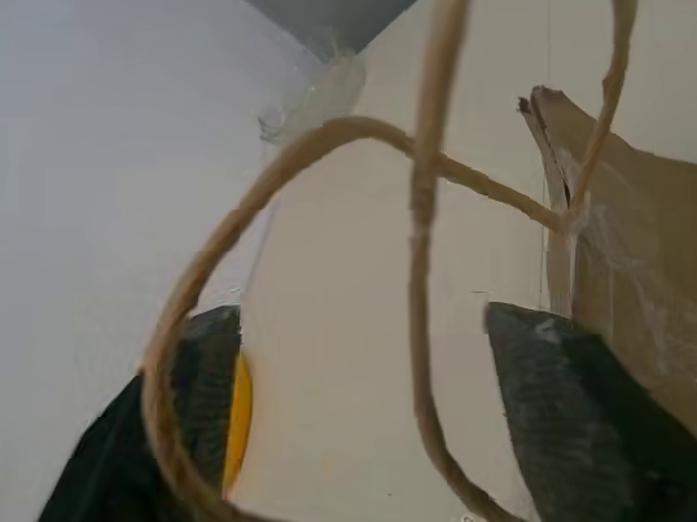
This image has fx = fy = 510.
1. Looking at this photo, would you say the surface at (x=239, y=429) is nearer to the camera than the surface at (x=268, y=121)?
Yep.
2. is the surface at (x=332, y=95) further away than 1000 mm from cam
Nope.
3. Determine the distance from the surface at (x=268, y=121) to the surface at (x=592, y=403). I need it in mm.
802 mm.
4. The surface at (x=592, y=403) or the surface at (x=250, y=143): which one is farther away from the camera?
The surface at (x=250, y=143).
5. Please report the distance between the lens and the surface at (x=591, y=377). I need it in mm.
70 mm.
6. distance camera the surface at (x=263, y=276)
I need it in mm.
648 mm.
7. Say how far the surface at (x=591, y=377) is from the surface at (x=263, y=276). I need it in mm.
595 mm.
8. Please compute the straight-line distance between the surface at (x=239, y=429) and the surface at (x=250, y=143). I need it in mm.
450 mm.
